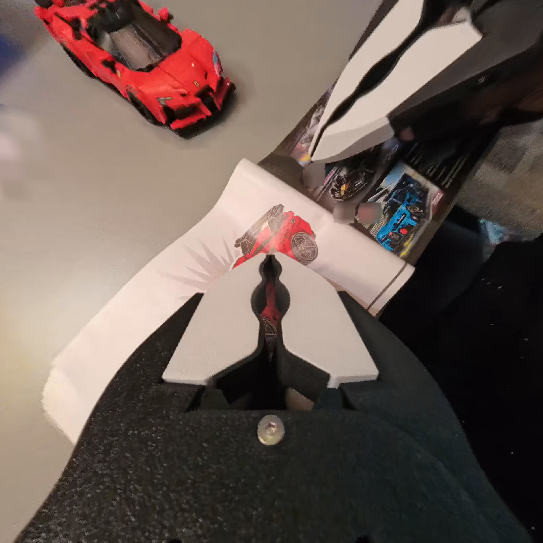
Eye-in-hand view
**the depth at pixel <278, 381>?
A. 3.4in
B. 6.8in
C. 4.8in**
C

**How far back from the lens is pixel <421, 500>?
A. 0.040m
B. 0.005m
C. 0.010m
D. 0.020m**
A

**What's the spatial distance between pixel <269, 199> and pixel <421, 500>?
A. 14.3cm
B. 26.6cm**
A

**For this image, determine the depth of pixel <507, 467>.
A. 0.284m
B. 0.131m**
B

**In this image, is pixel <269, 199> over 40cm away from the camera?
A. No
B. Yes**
A

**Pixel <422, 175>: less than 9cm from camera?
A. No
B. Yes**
A

